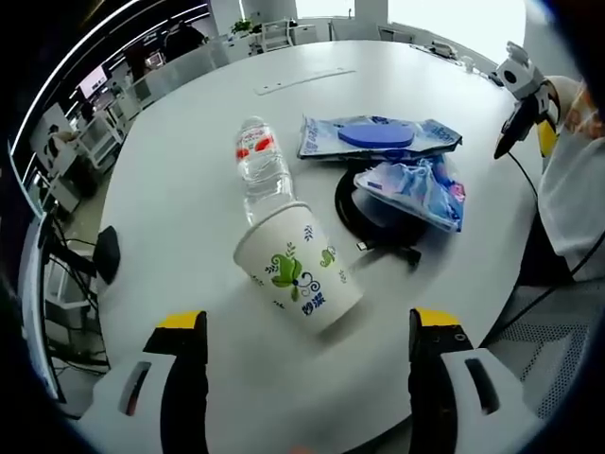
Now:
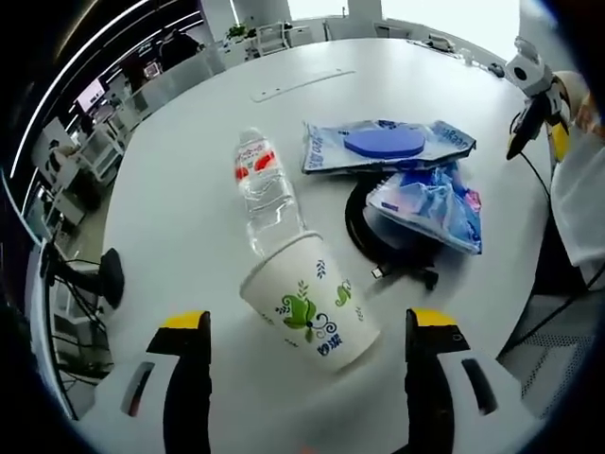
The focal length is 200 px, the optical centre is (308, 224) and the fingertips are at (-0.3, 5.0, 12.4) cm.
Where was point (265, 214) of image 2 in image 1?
[261, 191]
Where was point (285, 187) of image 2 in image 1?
[281, 166]
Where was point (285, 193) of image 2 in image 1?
[282, 170]
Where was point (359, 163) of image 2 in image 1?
[350, 150]
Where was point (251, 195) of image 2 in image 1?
[250, 172]
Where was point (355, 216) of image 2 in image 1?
[344, 197]
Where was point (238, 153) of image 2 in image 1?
[240, 137]
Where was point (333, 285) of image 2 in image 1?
[319, 248]
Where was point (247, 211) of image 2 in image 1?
[245, 190]
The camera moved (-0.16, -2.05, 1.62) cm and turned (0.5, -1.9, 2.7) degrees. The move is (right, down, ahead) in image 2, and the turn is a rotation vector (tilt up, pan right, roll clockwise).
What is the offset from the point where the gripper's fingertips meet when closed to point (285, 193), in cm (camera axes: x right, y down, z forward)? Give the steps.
Same point in image 1: (282, 170)
Lens distortion: small
Without the rotation = (282, 170) rotated by (-0.5, 1.9, -2.7) degrees = (286, 173)
Shift in y = 173 - 193 = -20 px
Pixels from centre = 173 - 224 = -51 px
Depth = (focal length * move down - pixels from centre * move ahead) / shift = (200 * (-2.05) - (-51) * 1.62) / (-20) = (-410 - (-82.62)) / (-20) = -327.38 / (-20) = 16.4 cm
Right of the camera = (x - centre x) * depth / focal length = (285 - 308) * 16.4 / 200 = -1.9 cm
Down from the camera = (y - centre y) * depth / focal length = (193 - 224) * 16.4 / 200 = -2.5 cm
Offset = (right, down, depth) - fingertips = (-1.9, -2.5, 16.4) - (-0.3, 5.0, 12.4) = (-1.6, -7.5, 4.0) cm
Would closing now pinch that exact spot? no
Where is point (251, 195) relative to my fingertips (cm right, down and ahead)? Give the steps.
Same point in image 1: (250, 172)
Lens distortion: too large to triangulate
Depth by eye ~ 16.6 cm
Right of the camera = (x - centre x) * depth / focal length = (251 - 308) * 16.6 / 200 = -4.7 cm
Down from the camera = (y - centre y) * depth / focal length = (195 - 224) * 16.6 / 200 = -2.4 cm
Offset = (right, down, depth) - fingertips = (-4.7, -2.4, 16.6) - (-0.3, 5.0, 12.4) = (-4.4, -7.4, 4.2) cm
Would closing now pinch that exact spot? no
